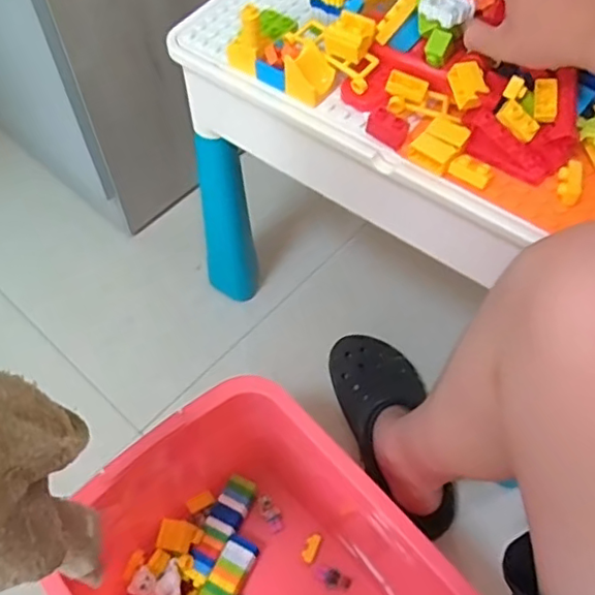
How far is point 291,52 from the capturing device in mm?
537

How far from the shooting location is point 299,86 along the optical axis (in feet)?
1.724

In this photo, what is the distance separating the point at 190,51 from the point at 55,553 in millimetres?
434

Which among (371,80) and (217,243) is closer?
(371,80)

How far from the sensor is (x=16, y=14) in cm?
74.8

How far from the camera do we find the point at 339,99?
1.755ft

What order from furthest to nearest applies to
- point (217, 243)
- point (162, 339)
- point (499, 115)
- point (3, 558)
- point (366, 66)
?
point (162, 339)
point (217, 243)
point (366, 66)
point (499, 115)
point (3, 558)

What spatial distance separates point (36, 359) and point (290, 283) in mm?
379

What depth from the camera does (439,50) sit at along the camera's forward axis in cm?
49.4

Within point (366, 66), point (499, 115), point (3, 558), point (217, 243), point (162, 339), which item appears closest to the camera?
point (3, 558)

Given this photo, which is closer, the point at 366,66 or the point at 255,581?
the point at 366,66

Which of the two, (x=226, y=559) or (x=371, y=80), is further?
(x=226, y=559)

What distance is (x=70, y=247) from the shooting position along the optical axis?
0.982 metres

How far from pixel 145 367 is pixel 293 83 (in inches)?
20.08

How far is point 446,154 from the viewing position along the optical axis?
486 mm

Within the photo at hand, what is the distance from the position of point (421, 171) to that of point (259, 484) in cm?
45.6

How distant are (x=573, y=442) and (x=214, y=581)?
484 millimetres

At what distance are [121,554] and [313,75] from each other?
54.5cm

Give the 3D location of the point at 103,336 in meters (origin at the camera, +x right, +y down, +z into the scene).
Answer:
(-0.284, 0.057, 0.919)

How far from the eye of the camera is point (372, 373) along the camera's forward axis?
0.820 metres

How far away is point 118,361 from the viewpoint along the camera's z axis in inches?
35.33

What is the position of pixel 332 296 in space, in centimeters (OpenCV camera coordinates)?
(5.2, -0.1, 94.9)

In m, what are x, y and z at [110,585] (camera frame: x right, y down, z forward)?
(-0.201, 0.308, 0.672)
